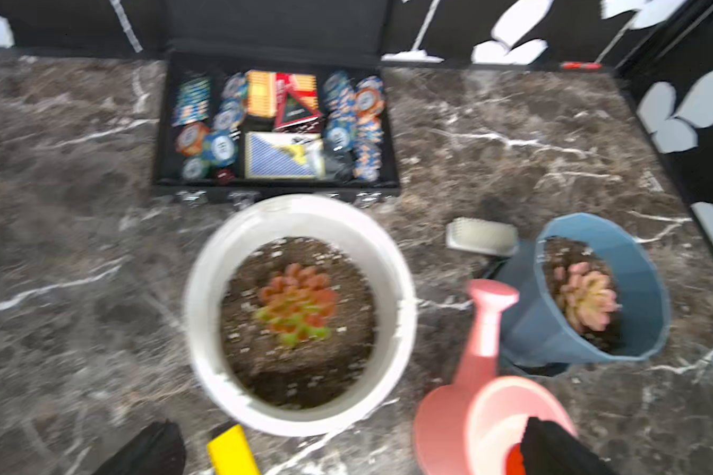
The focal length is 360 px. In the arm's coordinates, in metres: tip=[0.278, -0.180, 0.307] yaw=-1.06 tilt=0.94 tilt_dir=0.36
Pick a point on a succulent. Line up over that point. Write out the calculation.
Succulent: pixel (298, 298)
Going straight down, the gripper lands at: (304, 428)
Error right in the image: about -0.007 m
Error up in the image: about 0.088 m
Image right, in the arm's axes = (cos(yaw), sin(yaw)) = (cos(-1.06), sin(-1.06)) = (0.489, -0.872)
Image up, in the arm's axes = (-sin(yaw), cos(yaw)) = (0.872, 0.489)
Move = error right * image right + error up * image up = -0.007 * (0.489, -0.872) + 0.088 * (0.872, 0.489) = (0.073, 0.049) m
Goal = tip + move = (0.278, -0.180) + (0.073, 0.049) = (0.351, -0.131) m
Distance to move = sqrt(0.073^2 + 0.049^2) = 0.088 m
Already lined up (within 0.02 m)? 0.088 >= 0.02, so no
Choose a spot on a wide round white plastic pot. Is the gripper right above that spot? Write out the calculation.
Wide round white plastic pot: pixel (291, 215)
Going straight down, the gripper lands at: (304, 428)
Error right in the image: about -0.018 m
Error up in the image: about 0.149 m
Image right, in the arm's axes = (cos(yaw), sin(yaw)) = (cos(-1.06), sin(-1.06)) = (0.489, -0.872)
Image up, in the arm's axes = (-sin(yaw), cos(yaw)) = (0.872, 0.489)
Move = error right * image right + error up * image up = -0.018 * (0.489, -0.872) + 0.149 * (0.872, 0.489) = (0.121, 0.089) m
Goal = tip + move = (0.278, -0.180) + (0.121, 0.089) = (0.399, -0.091) m
Distance to move = sqrt(0.121^2 + 0.089^2) = 0.150 m
Lined up (within 0.02 m)? 0.150 >= 0.02, so no
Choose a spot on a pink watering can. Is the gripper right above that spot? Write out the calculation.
Pink watering can: pixel (471, 417)
Going straight down, the gripper lands at: (304, 428)
Error right in the image: about 0.128 m
Error up in the image: about 0.005 m
Image right, in the arm's axes = (cos(yaw), sin(yaw)) = (cos(-1.06), sin(-1.06)) = (0.489, -0.872)
Image up, in the arm's axes = (-sin(yaw), cos(yaw)) = (0.872, 0.489)
Move = error right * image right + error up * image up = 0.128 * (0.489, -0.872) + 0.005 * (0.872, 0.489) = (0.067, -0.109) m
Goal = tip + move = (0.278, -0.180) + (0.067, -0.109) = (0.345, -0.289) m
Distance to move = sqrt(0.067^2 + (-0.109)^2) = 0.128 m
Lined up (within 0.02 m)? 0.128 >= 0.02, so no
